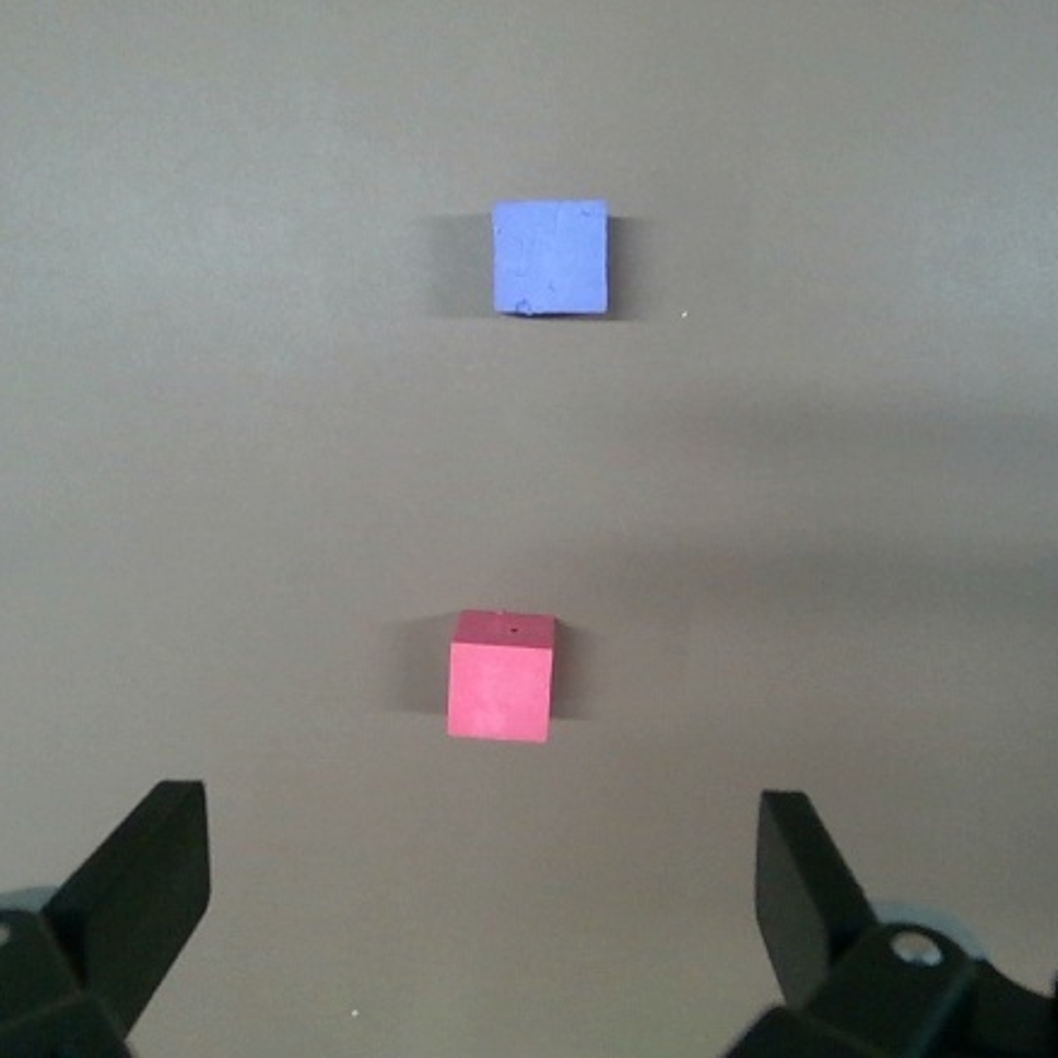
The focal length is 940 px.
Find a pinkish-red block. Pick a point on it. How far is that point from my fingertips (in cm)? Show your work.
Where the fingertips would meet: at (483, 843), depth ≈ 16.4 cm
Pinkish-red block: at (504, 649), depth ≈ 54.7 cm
Forward = object depth − fingertip depth = 54.7 − 16.4 = 38.3 cm
Right of the fingertips ≈ -1.2 cm
Down from the fingertips ≈ 3.1 cm
Straight-line distance = √(forward² + right² + down²) = √(38.3² + (-1.2)² + 3.1²) = 38.4 cm
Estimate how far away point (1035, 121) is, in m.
0.54
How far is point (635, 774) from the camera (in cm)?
62.1
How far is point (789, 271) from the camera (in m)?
0.56
